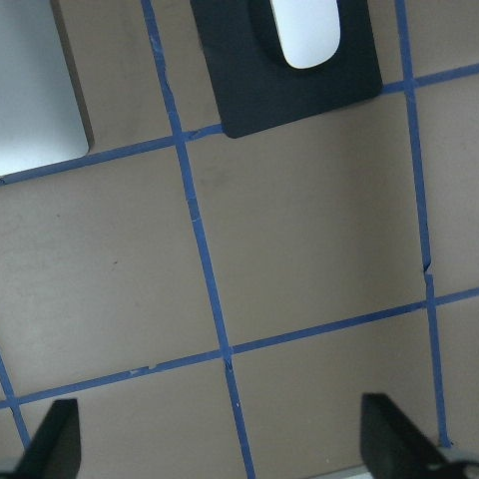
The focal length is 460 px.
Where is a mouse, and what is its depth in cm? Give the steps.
Pixel: (296, 32)
Edge pixels: (255, 34), (339, 34)
Apparent span = 339 - 255 = 84 px
True span ≈ 7.6 cm
Depth = focal length * true span / apparent span = 460 * 7.6 / 84 = 41.6 cm
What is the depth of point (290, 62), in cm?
42.9
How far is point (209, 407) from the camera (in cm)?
53.4
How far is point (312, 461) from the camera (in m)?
0.562
